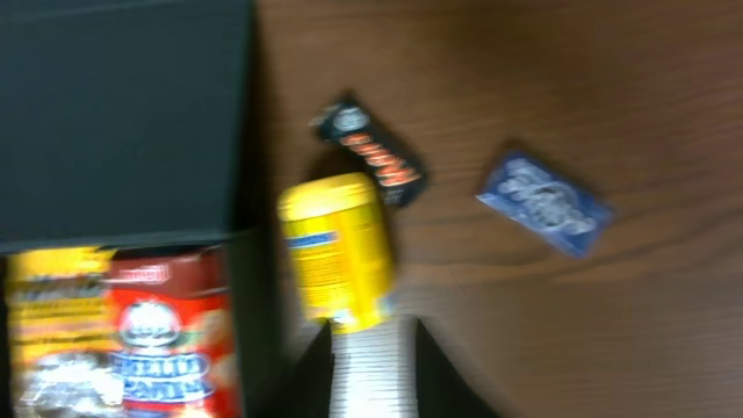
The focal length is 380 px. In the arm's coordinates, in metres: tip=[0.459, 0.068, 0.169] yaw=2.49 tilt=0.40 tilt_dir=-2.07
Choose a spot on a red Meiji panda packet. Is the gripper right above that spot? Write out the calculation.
Red Meiji panda packet: at (174, 355)
Where the gripper would land: (383, 258)
Error right in the image ≈ -0.112 m
Error up in the image ≈ -0.051 m
Image right, in the arm's axes = (cos(yaw), sin(yaw)) = (cos(2.49), sin(2.49)) = (-0.795, 0.606)
Image up, in the arm's axes = (-sin(yaw), cos(yaw)) = (-0.606, -0.795)
Move = error right × image right + error up × image up = -0.112 × (-0.795, 0.606) + (-0.051) × (-0.606, -0.795) = (0.120, -0.027) m
Target = tip + move = (0.459, 0.068) + (0.120, -0.027) = (0.579, 0.041) m
Length of the move = √(0.120² + (-0.027)²) = 0.123 m
Lined up (within 0.02 m)? 0.123 ≥ 0.02, so no
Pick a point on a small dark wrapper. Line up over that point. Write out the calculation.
Small dark wrapper: at (350, 128)
Where the gripper would land: (383, 258)
Error right in the image ≈ -0.024 m
Error up in the image ≈ 0.082 m
Image right, in the arm's axes = (cos(yaw), sin(yaw)) = (cos(2.49), sin(2.49)) = (-0.795, 0.606)
Image up, in the arm's axes = (-sin(yaw), cos(yaw)) = (-0.606, -0.795)
Move = error right × image right + error up × image up = -0.024 × (-0.795, 0.606) + 0.082 × (-0.606, -0.795) = (-0.031, -0.080) m
Target = tip + move = (0.459, 0.068) + (-0.031, -0.080) = (0.428, -0.012) m
Length of the move = √((-0.031)² + (-0.080)²) = 0.086 m
Lined up already (within 0.02 m)? 0.086 ≥ 0.02, so no
